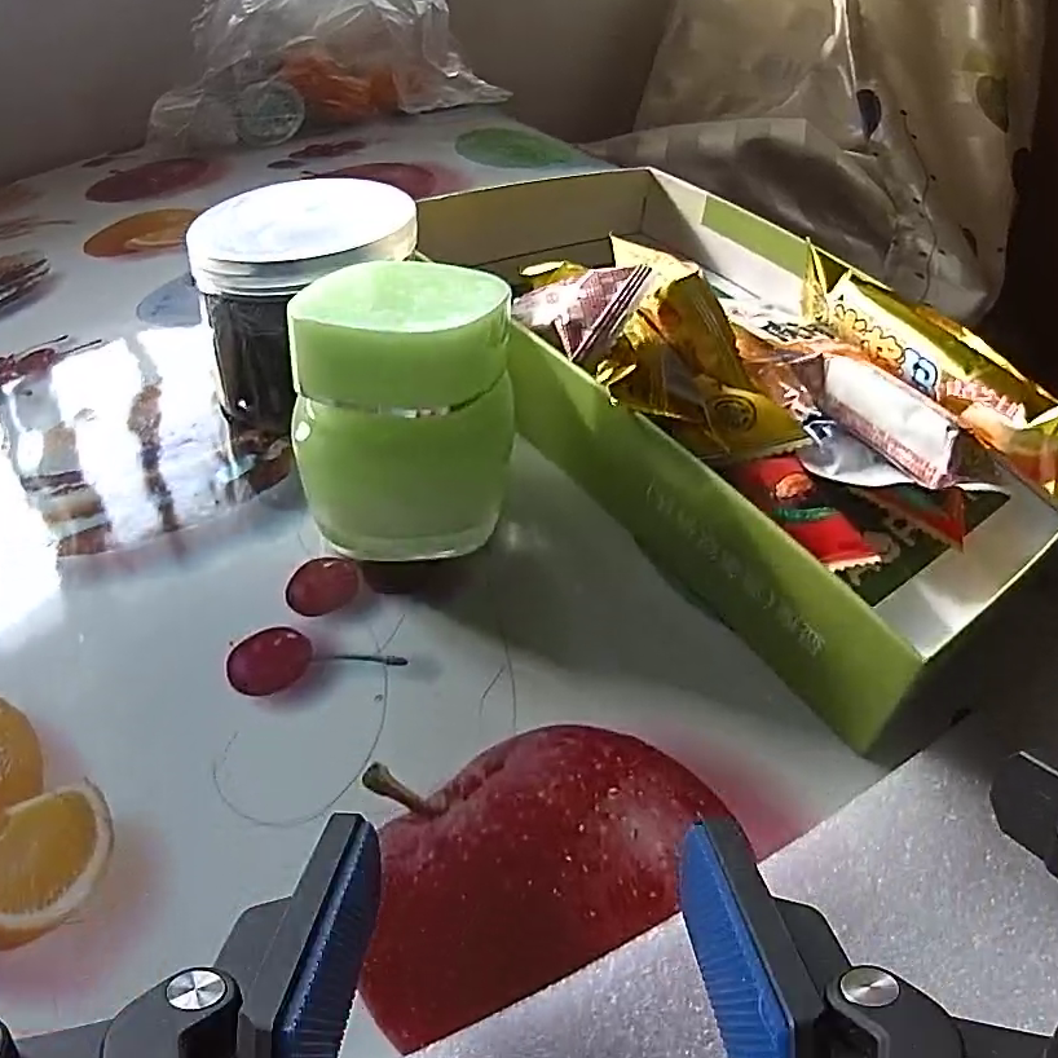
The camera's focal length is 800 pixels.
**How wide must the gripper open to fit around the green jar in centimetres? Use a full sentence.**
A grasp on the green jar requires a jaw opening of about 5.0 cm.

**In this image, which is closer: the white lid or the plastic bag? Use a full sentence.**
Of the white lid and the plastic bag, the shallower in depth is the white lid.

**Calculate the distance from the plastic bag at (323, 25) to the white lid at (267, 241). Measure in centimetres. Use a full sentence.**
distance from the plastic bag at (323, 25) to the white lid at (267, 241) is roughly 34.0 cm

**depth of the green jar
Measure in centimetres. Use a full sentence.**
Relative to the camera, the green jar sits at a depth of 16.3 cm.

